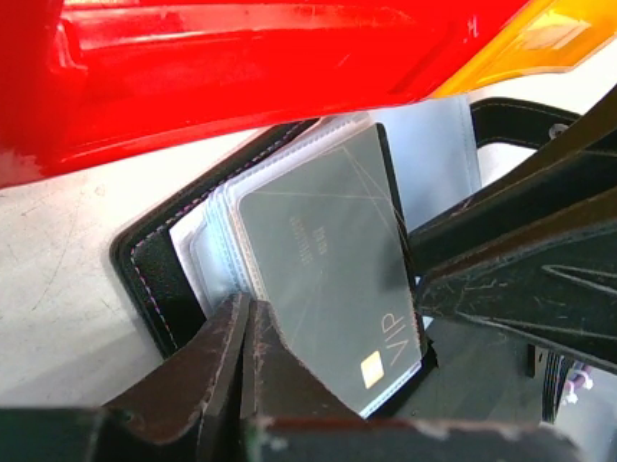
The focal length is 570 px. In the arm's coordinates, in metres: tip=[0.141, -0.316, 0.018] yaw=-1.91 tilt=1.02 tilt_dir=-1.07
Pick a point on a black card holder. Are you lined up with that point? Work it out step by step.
Black card holder: pixel (147, 275)
Going straight down, the gripper lands at: (229, 305)
Gap right in the image ≈ -0.027 m
Gap up in the image ≈ 0.014 m
Image right, in the arm's axes = (cos(yaw), sin(yaw)) = (cos(-1.91), sin(-1.91)) = (-0.333, -0.943)
Image up, in the arm's axes = (-sin(yaw), cos(yaw)) = (0.943, -0.333)
Move = gap right * image right + gap up * image up = -0.027 * (-0.333, -0.943) + 0.014 * (0.943, -0.333) = (0.022, 0.021) m
New position = tip + move = (0.141, -0.316) + (0.022, 0.021) = (0.163, -0.295) m
Length of the move = sqrt(0.022^2 + 0.021^2) = 0.030 m
Lined up (within 0.02 m)? 0.030 >= 0.02, so no
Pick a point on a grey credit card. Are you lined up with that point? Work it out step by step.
Grey credit card: pixel (327, 254)
Going straight down, the gripper lands at: (229, 305)
Gap right in the image ≈ 0.027 m
Gap up in the image ≈ 0.012 m
Image right, in the arm's axes = (cos(yaw), sin(yaw)) = (cos(-1.91), sin(-1.91)) = (-0.333, -0.943)
Image up, in the arm's axes = (-sin(yaw), cos(yaw)) = (0.943, -0.333)
Move = gap right * image right + gap up * image up = 0.027 * (-0.333, -0.943) + 0.012 * (0.943, -0.333) = (0.002, -0.029) m
New position = tip + move = (0.141, -0.316) + (0.002, -0.029) = (0.143, -0.345) m
Length of the move = sqrt(0.002^2 + (-0.029)^2) = 0.029 m
Lined up (within 0.02 m)? 0.029 >= 0.02, so no
